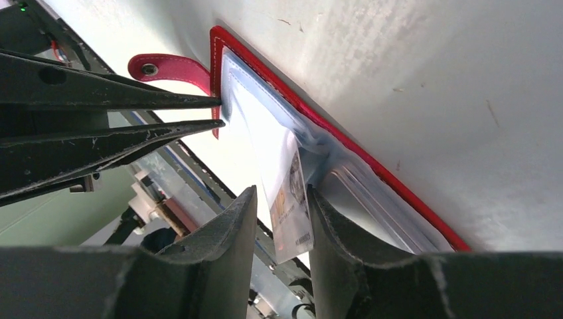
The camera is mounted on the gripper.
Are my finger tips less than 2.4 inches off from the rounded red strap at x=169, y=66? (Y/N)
N.
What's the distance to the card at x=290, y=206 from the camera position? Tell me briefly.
Its depth is about 6 inches.
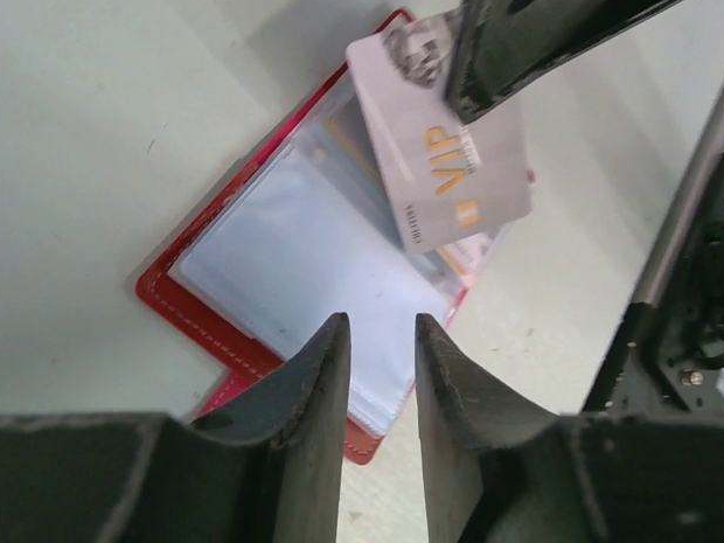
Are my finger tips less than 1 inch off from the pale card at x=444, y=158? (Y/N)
N.
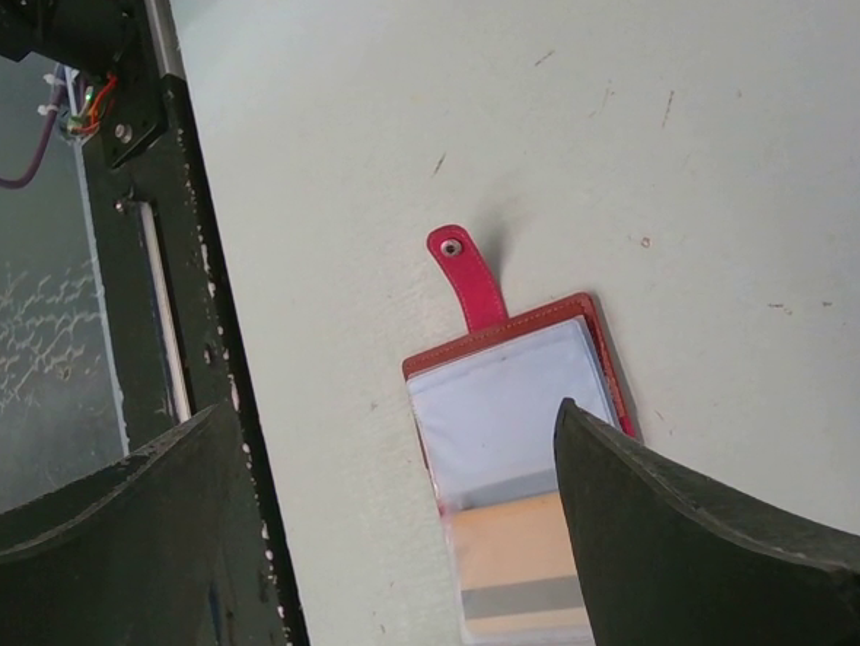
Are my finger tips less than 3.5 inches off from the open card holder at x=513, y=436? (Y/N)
N.
